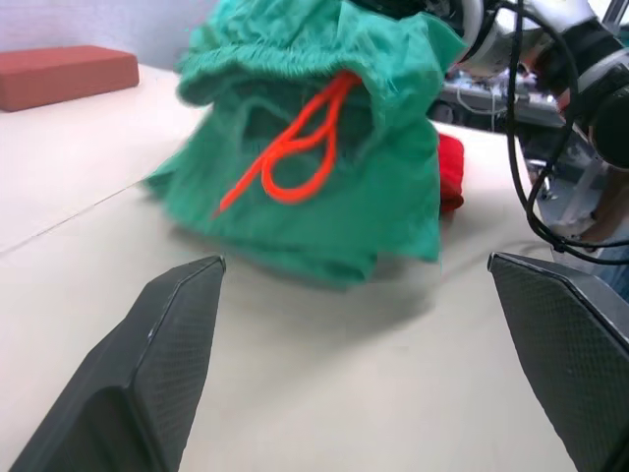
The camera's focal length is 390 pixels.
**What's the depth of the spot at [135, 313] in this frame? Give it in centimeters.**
6.7 cm

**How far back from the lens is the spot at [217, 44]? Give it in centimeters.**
24.3 cm

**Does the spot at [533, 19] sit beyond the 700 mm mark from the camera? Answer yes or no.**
no

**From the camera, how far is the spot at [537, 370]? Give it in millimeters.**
80 mm

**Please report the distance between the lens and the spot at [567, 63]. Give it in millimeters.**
302 mm

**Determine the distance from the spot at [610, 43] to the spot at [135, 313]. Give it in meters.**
0.383 m

